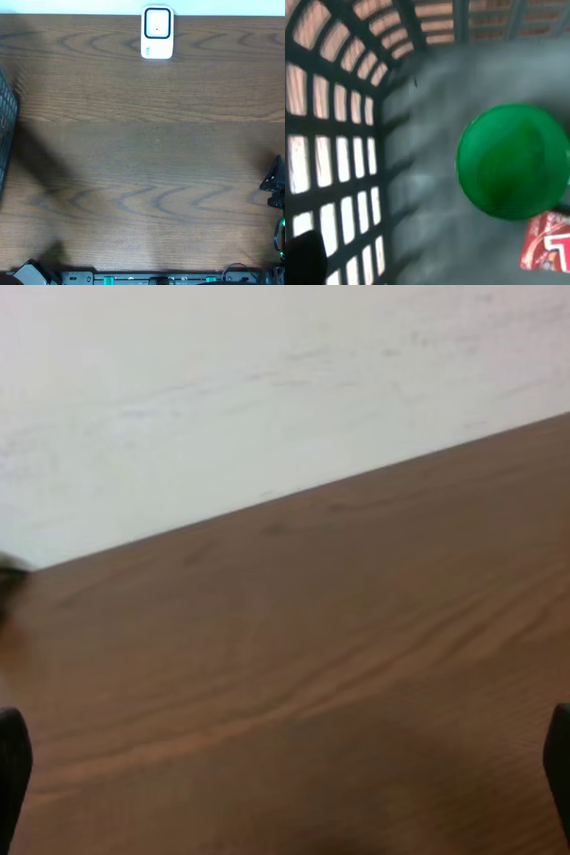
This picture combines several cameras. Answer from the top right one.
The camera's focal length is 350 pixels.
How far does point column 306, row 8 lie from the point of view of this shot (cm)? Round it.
~16 cm
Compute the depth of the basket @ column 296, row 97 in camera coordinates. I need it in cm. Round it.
~17 cm
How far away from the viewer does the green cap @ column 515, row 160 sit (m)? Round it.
~0.19 m
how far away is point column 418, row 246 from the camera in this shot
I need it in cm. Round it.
~27 cm
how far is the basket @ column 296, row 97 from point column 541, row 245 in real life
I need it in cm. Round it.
~19 cm
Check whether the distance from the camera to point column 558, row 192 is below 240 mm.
yes
